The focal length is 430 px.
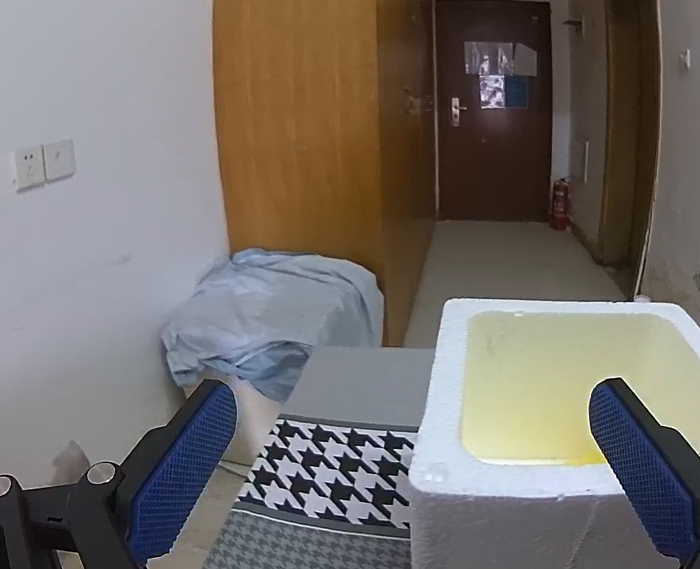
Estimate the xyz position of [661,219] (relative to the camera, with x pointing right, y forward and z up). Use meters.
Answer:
(1.471, 1.621, 0.293)

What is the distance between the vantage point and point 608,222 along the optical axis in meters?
2.447

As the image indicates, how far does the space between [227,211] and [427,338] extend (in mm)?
1076

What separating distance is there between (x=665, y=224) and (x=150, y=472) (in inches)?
84.68

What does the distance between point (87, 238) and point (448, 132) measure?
327.0 centimetres

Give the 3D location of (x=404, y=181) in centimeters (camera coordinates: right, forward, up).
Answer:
(23.7, 185.2, 45.8)

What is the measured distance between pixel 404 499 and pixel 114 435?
3.163 ft

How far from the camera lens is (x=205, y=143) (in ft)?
4.431

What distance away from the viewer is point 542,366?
27.7cm

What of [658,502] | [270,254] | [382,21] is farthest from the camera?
[270,254]

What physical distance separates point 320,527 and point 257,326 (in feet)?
2.865

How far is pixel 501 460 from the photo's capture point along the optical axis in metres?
0.311

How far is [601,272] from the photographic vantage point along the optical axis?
8.107ft

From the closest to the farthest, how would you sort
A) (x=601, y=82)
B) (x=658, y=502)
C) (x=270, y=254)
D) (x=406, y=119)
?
(x=658, y=502), (x=270, y=254), (x=406, y=119), (x=601, y=82)

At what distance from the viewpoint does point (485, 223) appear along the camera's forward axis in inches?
144.79

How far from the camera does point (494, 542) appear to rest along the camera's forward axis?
0.144m

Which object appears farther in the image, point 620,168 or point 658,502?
point 620,168

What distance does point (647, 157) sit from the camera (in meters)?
1.849

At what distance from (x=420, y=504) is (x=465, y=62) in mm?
3806

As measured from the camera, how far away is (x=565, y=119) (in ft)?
10.465

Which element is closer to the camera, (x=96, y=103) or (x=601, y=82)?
(x=96, y=103)

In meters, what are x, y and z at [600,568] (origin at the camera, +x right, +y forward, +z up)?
(0.111, 0.143, -0.139)

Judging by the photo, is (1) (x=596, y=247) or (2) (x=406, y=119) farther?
(1) (x=596, y=247)
